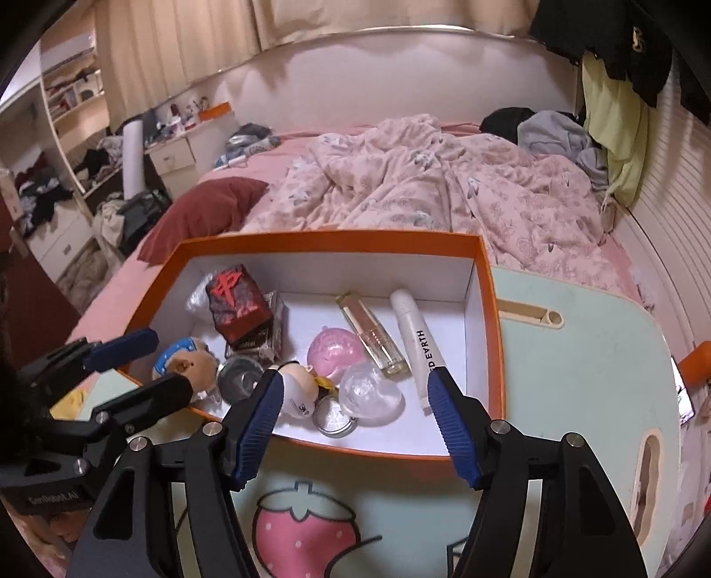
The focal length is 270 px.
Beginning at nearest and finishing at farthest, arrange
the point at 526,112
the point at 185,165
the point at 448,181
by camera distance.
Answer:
the point at 448,181
the point at 526,112
the point at 185,165

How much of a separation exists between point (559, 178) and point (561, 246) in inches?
17.22

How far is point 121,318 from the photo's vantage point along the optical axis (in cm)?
61.2

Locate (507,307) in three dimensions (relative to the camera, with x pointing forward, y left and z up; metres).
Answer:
(0.201, -0.125, -0.004)

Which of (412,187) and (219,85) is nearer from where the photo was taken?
(412,187)

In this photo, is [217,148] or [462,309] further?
[217,148]

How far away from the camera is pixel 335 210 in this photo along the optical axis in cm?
70.5

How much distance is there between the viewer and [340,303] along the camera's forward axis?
0.669ft

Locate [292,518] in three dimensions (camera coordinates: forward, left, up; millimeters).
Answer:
(121, 37, -127)

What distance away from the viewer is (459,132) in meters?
0.994

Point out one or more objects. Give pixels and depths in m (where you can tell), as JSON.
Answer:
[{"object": "pale green lap table", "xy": [578, 356], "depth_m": 0.159}, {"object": "pink ball", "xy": [336, 351], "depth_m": 0.178}, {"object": "orange box", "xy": [329, 238], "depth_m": 0.170}, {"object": "white tube", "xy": [416, 338], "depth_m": 0.174}, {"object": "red symbol", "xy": [238, 303], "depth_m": 0.175}, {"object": "clear ball", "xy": [371, 394]}]

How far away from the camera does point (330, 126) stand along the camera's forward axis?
124.5cm

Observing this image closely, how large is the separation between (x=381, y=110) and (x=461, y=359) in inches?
53.76

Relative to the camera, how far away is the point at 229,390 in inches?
6.39

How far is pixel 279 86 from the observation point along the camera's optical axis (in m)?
1.093

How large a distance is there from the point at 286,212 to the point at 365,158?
0.250 metres

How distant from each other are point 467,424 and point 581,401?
0.475ft

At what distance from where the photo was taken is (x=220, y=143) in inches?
48.40
